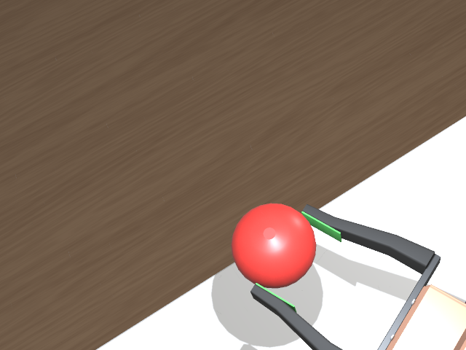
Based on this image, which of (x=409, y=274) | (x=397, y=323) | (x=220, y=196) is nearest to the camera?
(x=397, y=323)

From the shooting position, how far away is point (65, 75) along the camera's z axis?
2.233 metres

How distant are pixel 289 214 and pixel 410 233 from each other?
0.366 m

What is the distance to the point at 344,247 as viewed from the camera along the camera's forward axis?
111.7 centimetres

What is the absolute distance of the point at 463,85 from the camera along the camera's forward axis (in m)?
2.228

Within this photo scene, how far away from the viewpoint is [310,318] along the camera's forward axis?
1.070 metres

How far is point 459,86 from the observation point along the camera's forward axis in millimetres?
2227

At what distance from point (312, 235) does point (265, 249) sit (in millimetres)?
45

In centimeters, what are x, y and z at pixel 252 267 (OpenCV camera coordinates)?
(1.6, 7.7, 79.3)

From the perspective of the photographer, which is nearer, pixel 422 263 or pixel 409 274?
pixel 422 263

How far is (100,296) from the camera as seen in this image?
6.369 feet

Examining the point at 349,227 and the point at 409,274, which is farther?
the point at 409,274

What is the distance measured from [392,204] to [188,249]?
90.6cm

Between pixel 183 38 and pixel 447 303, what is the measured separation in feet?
5.280

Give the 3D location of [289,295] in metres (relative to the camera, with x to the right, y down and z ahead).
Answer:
(0.064, 0.137, 1.084)

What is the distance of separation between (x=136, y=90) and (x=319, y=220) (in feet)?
4.751

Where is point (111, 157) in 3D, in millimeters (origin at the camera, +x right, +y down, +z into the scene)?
(-268, -39, 2116)

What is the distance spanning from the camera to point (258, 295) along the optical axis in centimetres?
79.8

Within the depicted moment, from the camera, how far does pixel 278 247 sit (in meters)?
0.784

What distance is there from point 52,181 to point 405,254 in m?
1.398

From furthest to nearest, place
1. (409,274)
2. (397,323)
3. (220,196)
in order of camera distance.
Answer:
(220,196) > (409,274) > (397,323)

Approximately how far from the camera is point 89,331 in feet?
6.239

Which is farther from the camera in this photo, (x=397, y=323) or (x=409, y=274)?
(x=409, y=274)
